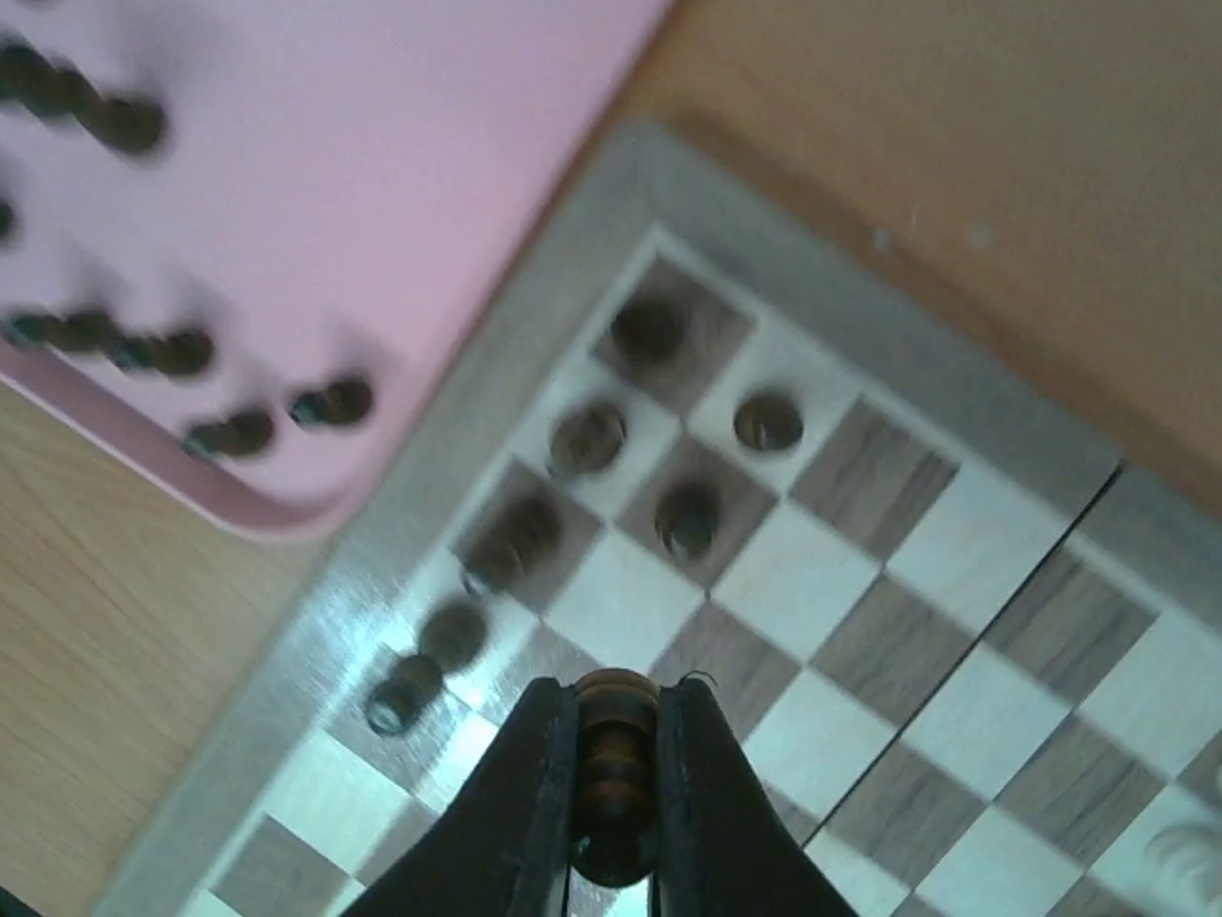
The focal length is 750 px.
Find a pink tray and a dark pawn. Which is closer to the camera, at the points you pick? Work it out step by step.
Pink tray: pixel (367, 151), depth ≈ 20.4 cm
Dark pawn: pixel (409, 688), depth ≈ 14.9 cm
Comparison: 14.9 < 20.4
Closer: dark pawn
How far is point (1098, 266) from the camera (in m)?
0.193
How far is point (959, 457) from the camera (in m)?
0.176
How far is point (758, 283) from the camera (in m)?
0.177
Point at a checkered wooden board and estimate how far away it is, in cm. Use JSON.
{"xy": [974, 715], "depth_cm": 18.2}
